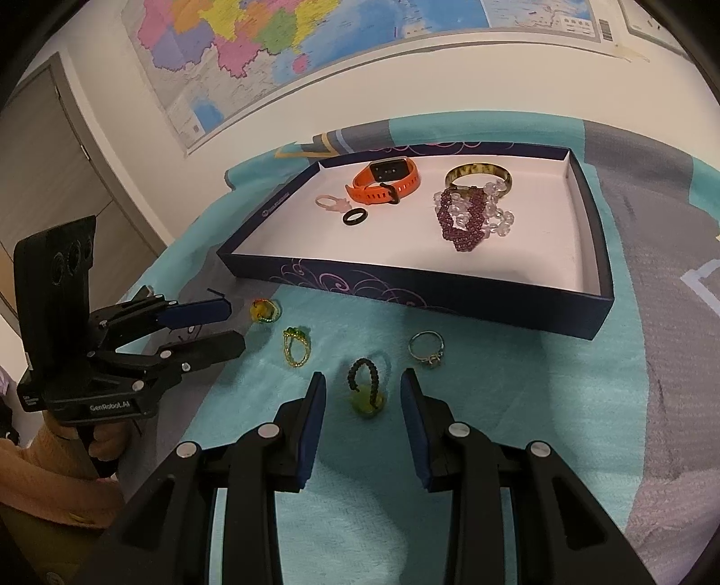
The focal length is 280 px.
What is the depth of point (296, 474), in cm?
6.1
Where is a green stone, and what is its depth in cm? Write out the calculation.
Location: (358, 398)
Edge pixels: (351, 394), (382, 409)
Apparent size = √((382 − 351)² + (409 − 394)²) = 34 px
Real size ≈ 1.6 cm
Depth = focal length × real size ÷ apparent size = 280 × 1.6 ÷ 34 = 13.2 cm
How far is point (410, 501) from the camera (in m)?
0.09
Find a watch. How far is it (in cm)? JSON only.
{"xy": [398, 183], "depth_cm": 22.3}
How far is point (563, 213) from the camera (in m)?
0.16
